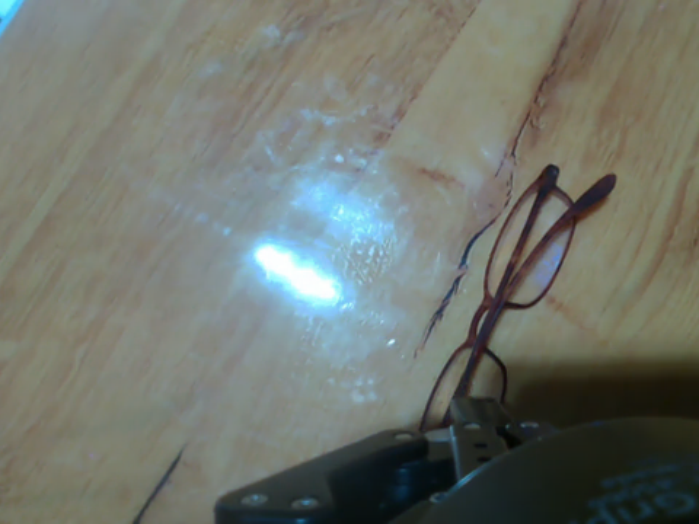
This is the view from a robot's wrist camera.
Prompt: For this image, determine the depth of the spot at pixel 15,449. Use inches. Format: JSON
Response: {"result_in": 10.8}

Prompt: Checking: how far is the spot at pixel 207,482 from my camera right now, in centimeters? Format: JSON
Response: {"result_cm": 26.7}

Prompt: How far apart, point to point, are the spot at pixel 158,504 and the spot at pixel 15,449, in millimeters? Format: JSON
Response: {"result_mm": 64}

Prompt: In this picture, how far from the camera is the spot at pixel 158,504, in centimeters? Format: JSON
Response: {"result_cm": 26.8}

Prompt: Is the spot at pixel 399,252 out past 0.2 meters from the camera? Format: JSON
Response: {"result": true}

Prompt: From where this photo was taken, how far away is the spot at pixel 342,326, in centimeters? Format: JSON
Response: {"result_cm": 26.7}

